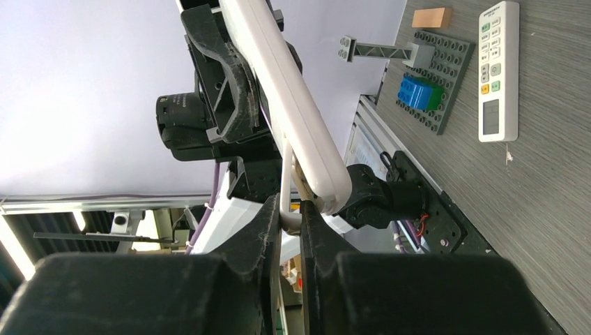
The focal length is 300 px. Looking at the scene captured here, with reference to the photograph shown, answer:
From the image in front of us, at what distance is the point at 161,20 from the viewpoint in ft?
1.785

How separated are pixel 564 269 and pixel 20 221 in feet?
11.969

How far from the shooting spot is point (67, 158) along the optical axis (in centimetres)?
67.5

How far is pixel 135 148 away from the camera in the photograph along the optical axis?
690 millimetres

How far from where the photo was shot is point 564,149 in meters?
0.278

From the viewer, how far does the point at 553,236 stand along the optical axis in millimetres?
288

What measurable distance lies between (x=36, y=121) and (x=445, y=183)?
782mm

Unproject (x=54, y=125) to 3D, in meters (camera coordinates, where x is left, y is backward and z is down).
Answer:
(0.511, -0.625, -0.090)

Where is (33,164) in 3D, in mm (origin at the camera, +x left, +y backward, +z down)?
(593, -669, -9)

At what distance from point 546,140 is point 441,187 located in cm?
16.3

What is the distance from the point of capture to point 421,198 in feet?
1.503

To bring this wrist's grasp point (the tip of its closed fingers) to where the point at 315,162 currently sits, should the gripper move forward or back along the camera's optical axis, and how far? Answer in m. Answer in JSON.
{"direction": "back", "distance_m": 0.040}

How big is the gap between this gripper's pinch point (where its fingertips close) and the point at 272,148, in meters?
0.199

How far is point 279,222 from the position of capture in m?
0.110

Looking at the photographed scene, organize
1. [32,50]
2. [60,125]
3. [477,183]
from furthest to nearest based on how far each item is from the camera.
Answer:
[60,125]
[32,50]
[477,183]

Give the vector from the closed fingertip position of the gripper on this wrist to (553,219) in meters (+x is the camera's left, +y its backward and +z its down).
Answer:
(-0.251, -0.139, 0.033)

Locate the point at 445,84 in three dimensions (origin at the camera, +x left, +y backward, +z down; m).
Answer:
(-0.205, -0.414, -0.115)

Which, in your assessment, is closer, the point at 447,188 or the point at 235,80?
the point at 235,80

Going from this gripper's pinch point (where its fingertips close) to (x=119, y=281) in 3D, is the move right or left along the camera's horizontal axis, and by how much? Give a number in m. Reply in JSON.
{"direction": "left", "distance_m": 0.016}

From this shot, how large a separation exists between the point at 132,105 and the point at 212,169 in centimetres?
23.1

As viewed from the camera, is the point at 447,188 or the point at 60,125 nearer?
the point at 447,188

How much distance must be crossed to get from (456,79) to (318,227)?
1.266 ft

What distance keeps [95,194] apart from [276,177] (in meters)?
0.627

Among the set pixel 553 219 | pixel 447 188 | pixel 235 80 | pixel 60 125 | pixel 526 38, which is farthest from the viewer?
pixel 60 125

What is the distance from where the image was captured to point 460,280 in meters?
0.032

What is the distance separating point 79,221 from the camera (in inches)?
138.44

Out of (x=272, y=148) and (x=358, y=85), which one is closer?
(x=272, y=148)
